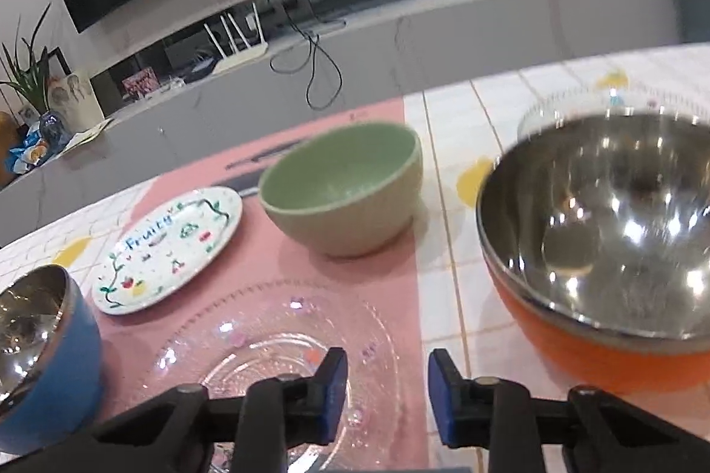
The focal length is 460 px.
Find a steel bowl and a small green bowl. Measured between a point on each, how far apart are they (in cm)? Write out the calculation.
Steel bowl: pixel (40, 369), depth ≈ 17.1 cm
Small green bowl: pixel (340, 177), depth ≈ 29.6 cm
Offset in the image plane ≈ 17.7 cm
Depth offset = 29.6 − 17.1 = 12.5 cm
Straight-line distance = √(offset in the image plane² + depth offset²) = √(17.7² + 12.5²) = 21.7 cm
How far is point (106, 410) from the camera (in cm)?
23.6
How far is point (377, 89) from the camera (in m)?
1.352
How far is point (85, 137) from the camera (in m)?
1.413
